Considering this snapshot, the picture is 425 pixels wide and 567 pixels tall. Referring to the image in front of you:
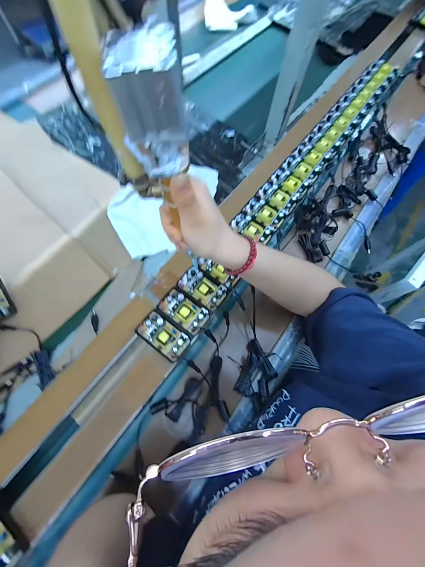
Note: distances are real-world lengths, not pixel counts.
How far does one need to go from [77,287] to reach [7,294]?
0.124 meters

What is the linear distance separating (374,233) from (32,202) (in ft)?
5.348

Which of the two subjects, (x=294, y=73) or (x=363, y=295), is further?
(x=294, y=73)

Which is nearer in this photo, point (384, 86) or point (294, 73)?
point (294, 73)

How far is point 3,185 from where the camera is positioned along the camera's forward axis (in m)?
0.510

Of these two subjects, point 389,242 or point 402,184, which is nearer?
point 402,184

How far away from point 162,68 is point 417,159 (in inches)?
59.85

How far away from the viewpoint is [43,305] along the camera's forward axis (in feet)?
1.473

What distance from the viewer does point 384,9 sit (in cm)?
90.4

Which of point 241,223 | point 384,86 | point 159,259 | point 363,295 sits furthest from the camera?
point 384,86

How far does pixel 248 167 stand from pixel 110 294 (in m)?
0.434

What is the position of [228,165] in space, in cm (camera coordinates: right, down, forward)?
(4.1, -29.2, 56.2)

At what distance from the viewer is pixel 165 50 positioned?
124 mm

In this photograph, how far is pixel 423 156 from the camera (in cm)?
108.7

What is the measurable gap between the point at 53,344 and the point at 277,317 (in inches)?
18.34

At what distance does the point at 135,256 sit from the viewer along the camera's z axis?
0.453 metres

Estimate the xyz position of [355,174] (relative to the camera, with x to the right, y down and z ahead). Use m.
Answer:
(0.348, -0.266, 0.551)

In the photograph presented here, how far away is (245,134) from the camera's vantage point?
603mm

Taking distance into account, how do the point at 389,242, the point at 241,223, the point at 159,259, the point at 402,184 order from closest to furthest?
the point at 241,223
the point at 159,259
the point at 402,184
the point at 389,242

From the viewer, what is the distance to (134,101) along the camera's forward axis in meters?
0.132

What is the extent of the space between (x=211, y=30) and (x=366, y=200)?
84.2cm

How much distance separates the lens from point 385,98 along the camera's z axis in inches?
23.40

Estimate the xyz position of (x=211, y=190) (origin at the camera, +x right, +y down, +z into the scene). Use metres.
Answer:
(-0.001, -0.212, 0.519)
